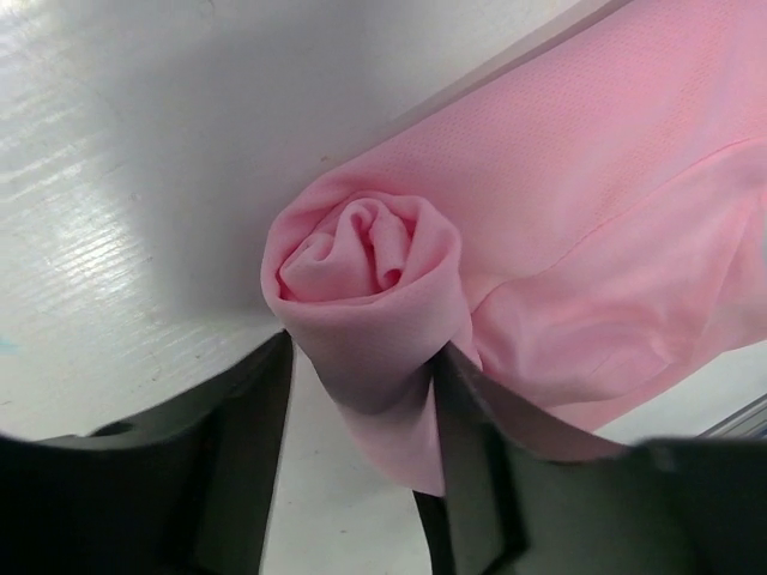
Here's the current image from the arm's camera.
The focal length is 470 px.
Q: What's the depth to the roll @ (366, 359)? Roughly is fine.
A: 132 mm.
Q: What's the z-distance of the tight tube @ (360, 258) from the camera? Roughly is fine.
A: That's 132 mm.
